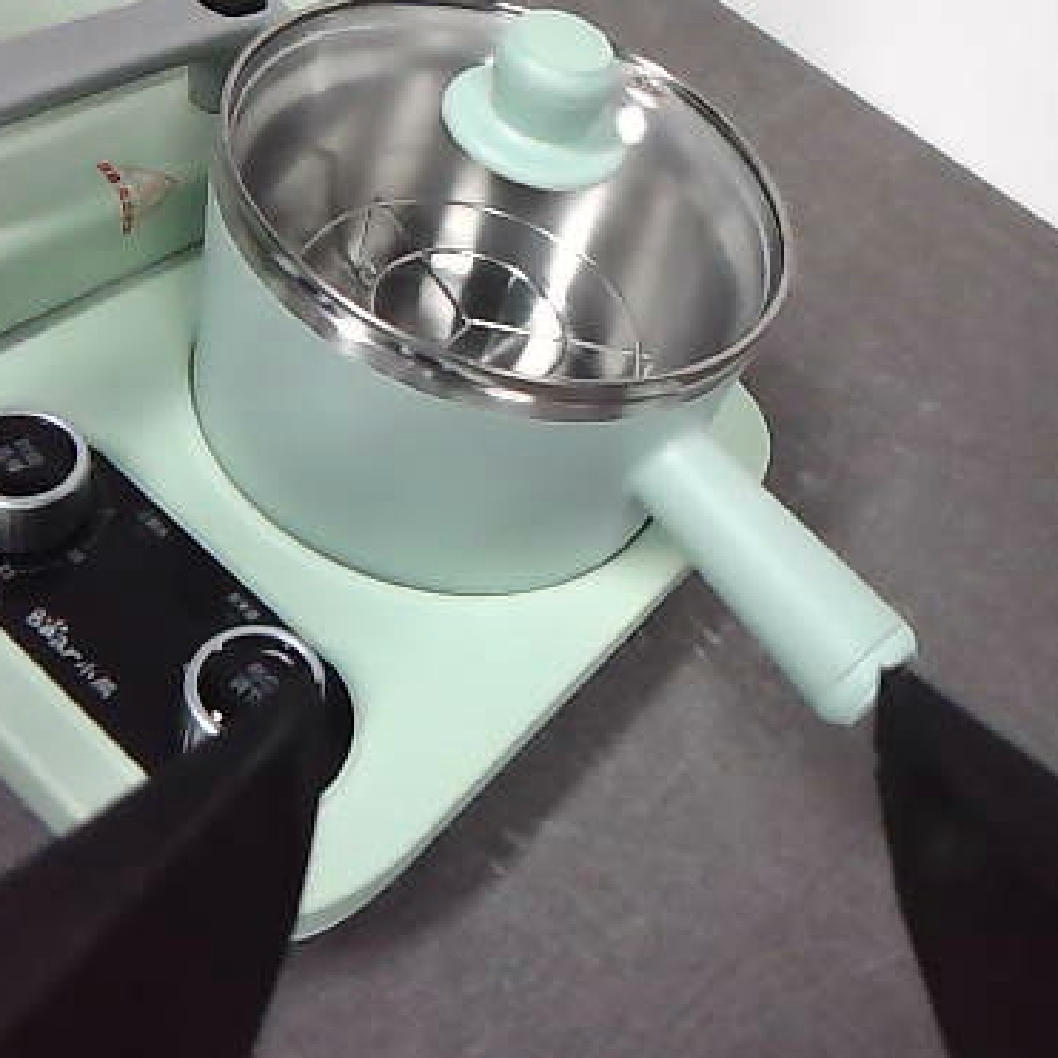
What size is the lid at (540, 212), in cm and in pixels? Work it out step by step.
Physical span ≈ 15.2 cm
Opposite edges: (226, 144), (783, 265)
Span in the image = √((783 - 226)² + (265 - 144)²) = 570 px
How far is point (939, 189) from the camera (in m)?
0.698
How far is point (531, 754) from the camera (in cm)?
39.9
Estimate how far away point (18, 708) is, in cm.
30.1
